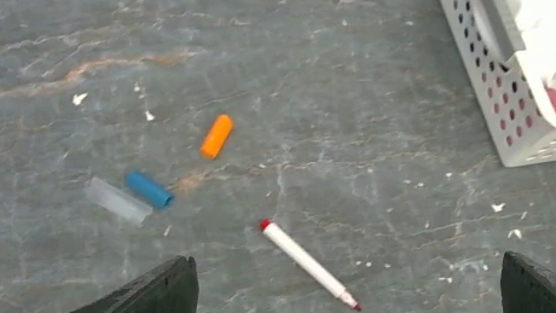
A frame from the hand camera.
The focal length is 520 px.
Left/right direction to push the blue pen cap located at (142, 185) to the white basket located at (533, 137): right.
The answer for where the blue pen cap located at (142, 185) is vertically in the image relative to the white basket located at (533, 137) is down.
